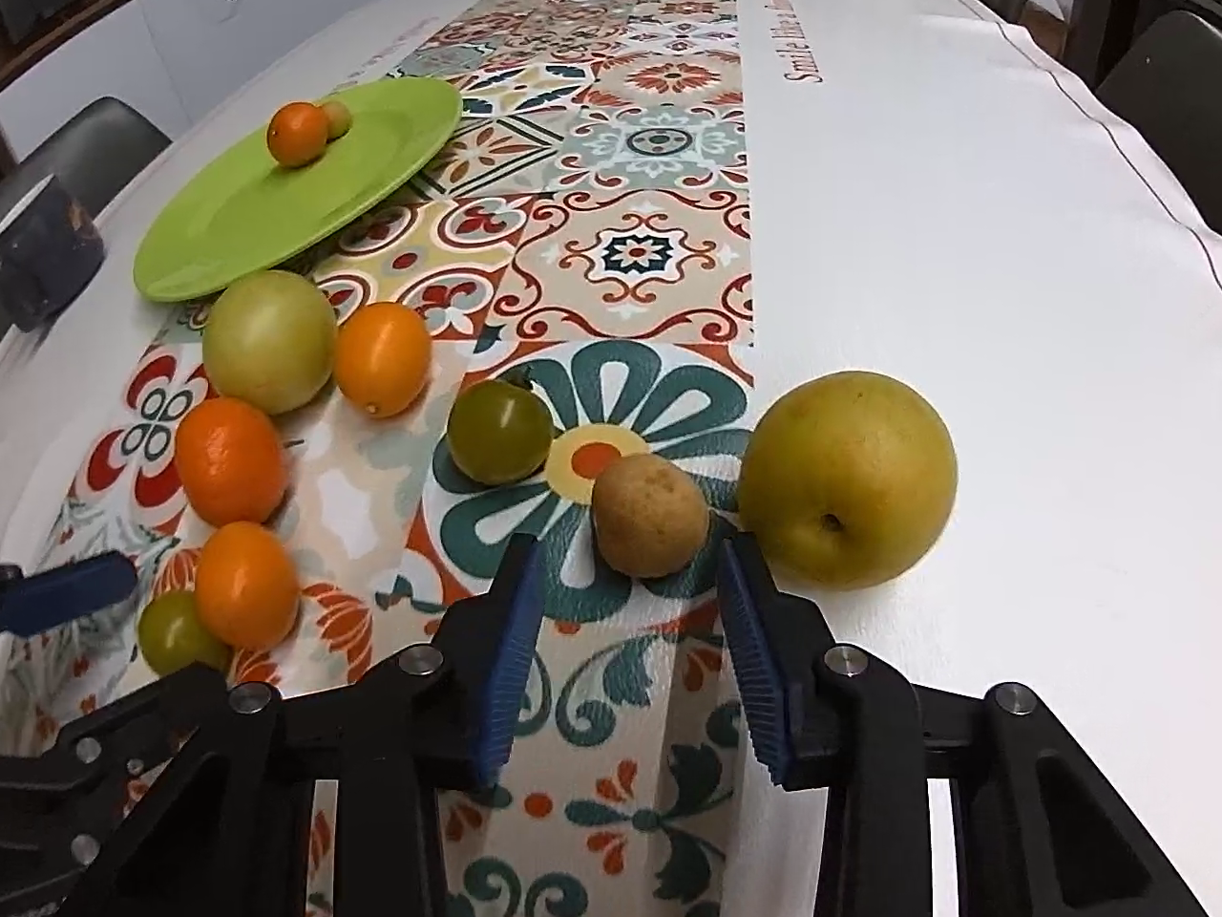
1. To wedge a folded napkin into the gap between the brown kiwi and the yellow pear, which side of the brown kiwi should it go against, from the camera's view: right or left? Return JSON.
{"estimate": "right"}
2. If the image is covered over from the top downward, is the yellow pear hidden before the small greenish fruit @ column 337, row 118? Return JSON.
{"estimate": "no"}
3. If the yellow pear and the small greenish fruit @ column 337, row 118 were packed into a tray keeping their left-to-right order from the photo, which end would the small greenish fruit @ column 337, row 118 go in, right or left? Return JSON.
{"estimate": "left"}
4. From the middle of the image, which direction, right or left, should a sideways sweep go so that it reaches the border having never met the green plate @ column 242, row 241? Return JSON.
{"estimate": "right"}
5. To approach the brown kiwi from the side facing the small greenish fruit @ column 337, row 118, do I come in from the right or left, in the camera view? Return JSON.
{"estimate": "left"}
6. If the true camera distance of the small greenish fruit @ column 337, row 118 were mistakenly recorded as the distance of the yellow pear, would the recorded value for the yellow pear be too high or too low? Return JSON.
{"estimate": "too high"}
